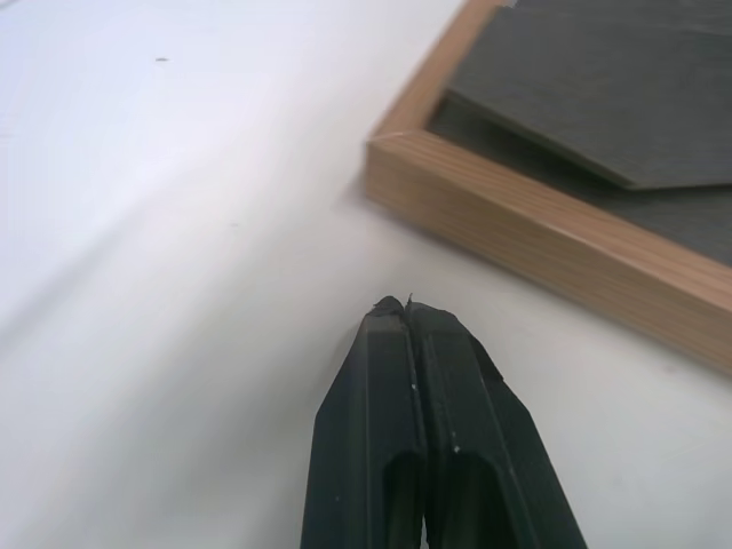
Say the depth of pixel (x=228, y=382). Roughly 9.6 centimeters.
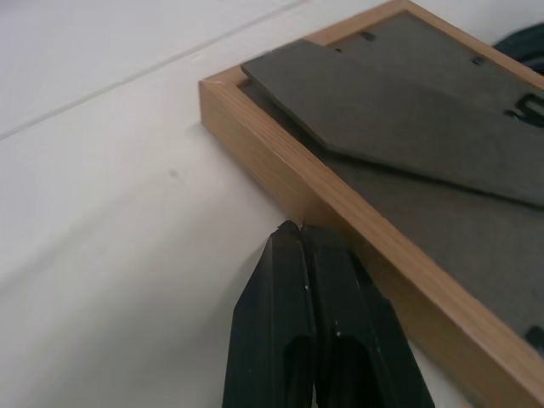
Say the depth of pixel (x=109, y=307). Roughly 9.5 centimeters.
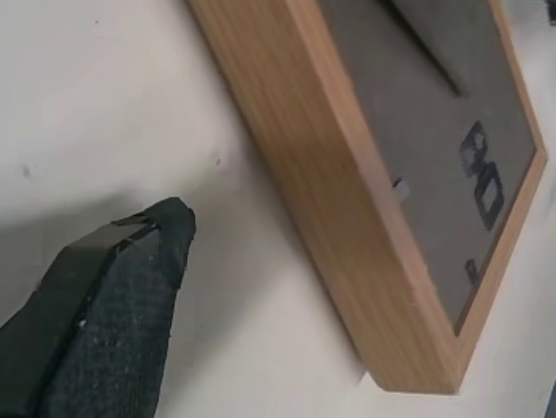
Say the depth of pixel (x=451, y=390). Roughly 13.9 centimeters.
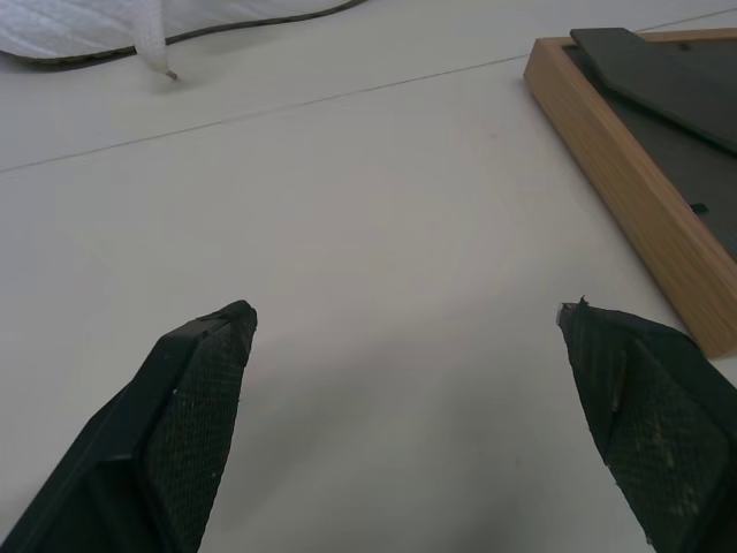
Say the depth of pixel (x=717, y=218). Roughly 16.0 centimeters.
